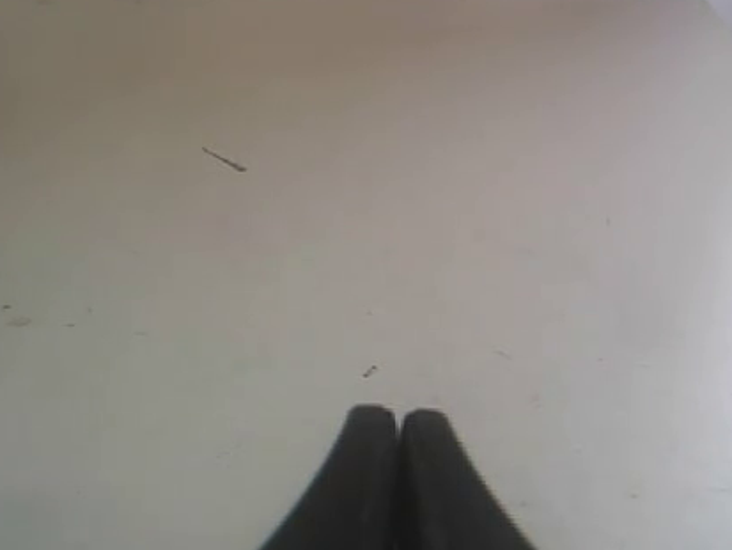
Q1. Using depth, how far is the spot at <250, 162> from the spot at <607, 471>? Roughly is fine. Answer in a sentence.
A1. In the real scene, the spot at <250, 162> and the spot at <607, 471> are separated by 24 cm, point to point.

Q2. Is the spot at <704, 504> nearer to the camera than the spot at <250, 162>, or the other way round? Answer in a sentence.
A2. Comparing the spot at <250, 162> with the spot at <704, 504>, the nearer to the camera is the spot at <704, 504>.

Q3. Is the spot at <289, 192> farther from the camera than the spot at <607, 471>?
A3. Yes.

Q4. Where along the depth axis is the spot at <525, 465>, counting from the camera? Roughly is fine. Answer in a sentence.
A4. The camera depth at the spot at <525, 465> is 30 cm.

Q5. How far apart, point to point, are the spot at <525, 465> and the spot at <704, 504>? Roughly is fine. Answer in a sentence.
A5. The 3D distance between the spot at <525, 465> and the spot at <704, 504> comes to 6 cm.

Q6. In this photo, does the spot at <360, 320> lie less than 20 cm from the point the shot was taken from?
A6. No.

Q7. Range to the spot at <137, 279>? Roughly is fine. Answer in a sentence.
A7. From the look of it, the spot at <137, 279> is 37 cm from the camera.

